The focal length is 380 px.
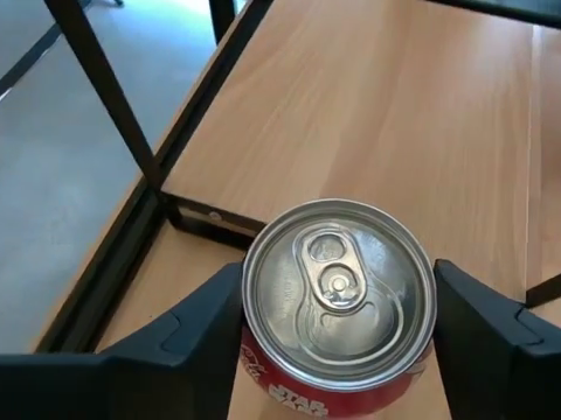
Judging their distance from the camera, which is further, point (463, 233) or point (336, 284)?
point (463, 233)

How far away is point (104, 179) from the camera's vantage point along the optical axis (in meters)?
1.097

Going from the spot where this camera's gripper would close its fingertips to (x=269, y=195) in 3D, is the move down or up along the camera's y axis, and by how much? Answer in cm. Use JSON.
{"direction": "up", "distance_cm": 2.8}

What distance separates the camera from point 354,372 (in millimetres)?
82

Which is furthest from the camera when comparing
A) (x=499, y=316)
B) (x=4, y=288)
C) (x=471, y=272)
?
(x=4, y=288)

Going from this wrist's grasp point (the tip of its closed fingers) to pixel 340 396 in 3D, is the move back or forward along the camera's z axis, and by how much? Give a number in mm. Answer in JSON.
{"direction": "back", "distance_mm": 28}

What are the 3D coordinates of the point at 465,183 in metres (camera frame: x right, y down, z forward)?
(0.098, -0.014, 0.198)

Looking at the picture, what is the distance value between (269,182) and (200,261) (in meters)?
0.067

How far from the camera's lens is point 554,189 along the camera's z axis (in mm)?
250

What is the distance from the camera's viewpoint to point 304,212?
100 mm

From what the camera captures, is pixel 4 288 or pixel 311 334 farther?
pixel 4 288

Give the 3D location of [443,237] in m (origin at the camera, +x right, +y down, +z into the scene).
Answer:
(0.080, 0.014, 0.184)

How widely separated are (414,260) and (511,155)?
0.155 metres

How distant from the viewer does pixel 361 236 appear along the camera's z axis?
0.320 ft

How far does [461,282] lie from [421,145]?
0.457ft

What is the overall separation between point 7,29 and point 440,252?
1720 millimetres

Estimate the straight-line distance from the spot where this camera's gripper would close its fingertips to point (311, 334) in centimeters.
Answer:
2.4

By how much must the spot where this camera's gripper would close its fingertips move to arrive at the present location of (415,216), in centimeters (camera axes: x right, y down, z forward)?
(5.6, -1.7, 8.0)

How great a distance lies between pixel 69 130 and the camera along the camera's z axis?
1.173 meters

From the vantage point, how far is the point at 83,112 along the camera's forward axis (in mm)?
1207

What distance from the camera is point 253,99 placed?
0.732ft

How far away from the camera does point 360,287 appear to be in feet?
0.297

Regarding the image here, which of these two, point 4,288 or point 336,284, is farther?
point 4,288

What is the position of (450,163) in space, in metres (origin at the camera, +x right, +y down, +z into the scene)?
(0.093, -0.025, 0.204)

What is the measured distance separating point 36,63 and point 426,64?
146.0cm

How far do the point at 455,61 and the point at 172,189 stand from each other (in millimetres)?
193

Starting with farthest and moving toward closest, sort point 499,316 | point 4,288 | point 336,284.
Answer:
1. point 4,288
2. point 336,284
3. point 499,316
